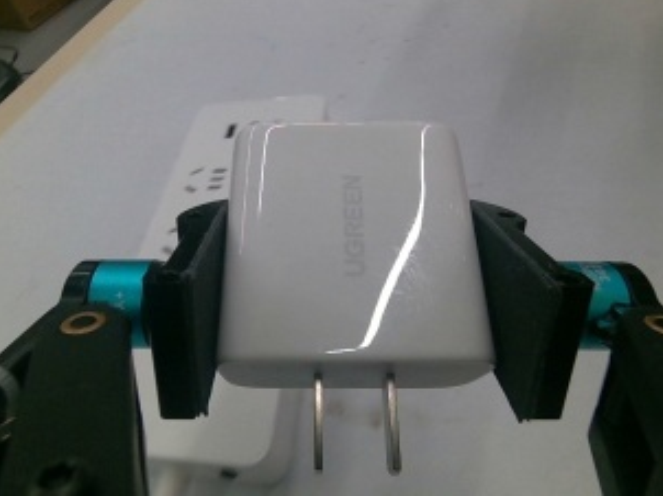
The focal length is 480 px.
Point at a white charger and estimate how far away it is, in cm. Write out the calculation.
Pixel: (356, 306)
Endpoints: (225, 298), (484, 298)
Apparent size = 484 - 225 = 259 px
Actual size ~ 4.8 cm
Distance from the camera = focal length * actual size / apparent size = 480 * 4.8 / 259 = 8.9 cm
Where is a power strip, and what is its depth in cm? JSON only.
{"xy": [233, 446], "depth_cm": 17.1}
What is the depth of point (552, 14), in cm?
35.4
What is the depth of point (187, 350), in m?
0.076
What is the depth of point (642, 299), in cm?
7.8
